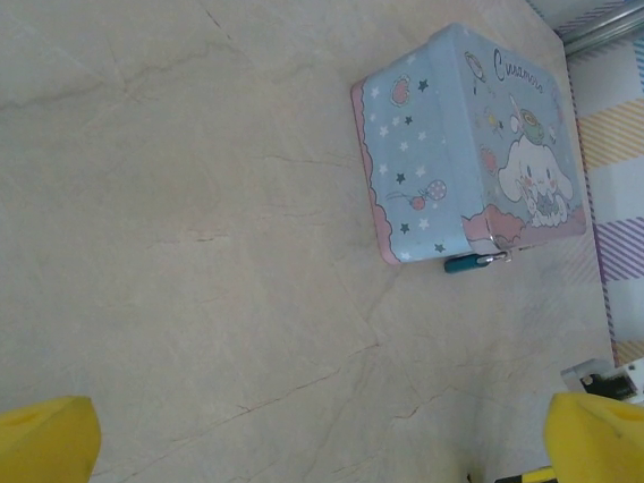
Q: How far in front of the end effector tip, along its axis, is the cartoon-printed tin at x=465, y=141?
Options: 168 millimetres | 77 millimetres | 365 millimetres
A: 168 millimetres
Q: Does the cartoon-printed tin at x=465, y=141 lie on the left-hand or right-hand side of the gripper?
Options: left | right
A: right
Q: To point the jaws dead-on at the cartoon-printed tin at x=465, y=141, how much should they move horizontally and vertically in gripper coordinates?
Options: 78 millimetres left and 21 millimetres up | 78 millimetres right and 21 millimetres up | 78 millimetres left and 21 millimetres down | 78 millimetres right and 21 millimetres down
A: 78 millimetres right and 21 millimetres up
